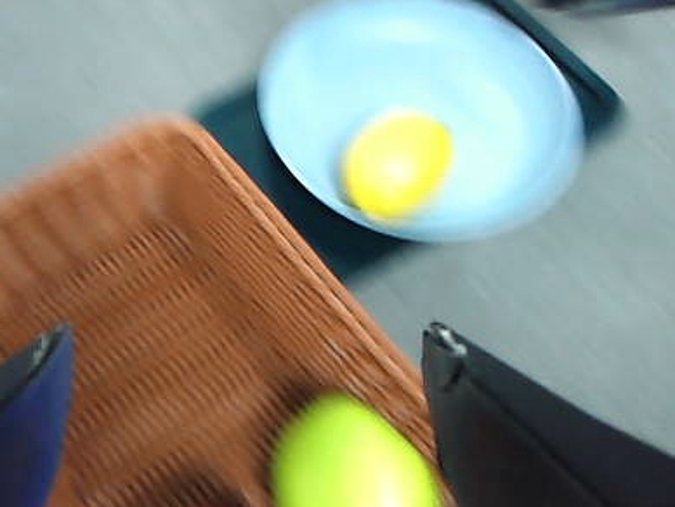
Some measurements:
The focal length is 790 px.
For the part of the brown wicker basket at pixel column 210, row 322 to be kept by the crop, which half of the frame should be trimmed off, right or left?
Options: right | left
right
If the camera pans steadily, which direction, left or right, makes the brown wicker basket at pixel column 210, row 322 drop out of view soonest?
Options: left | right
right
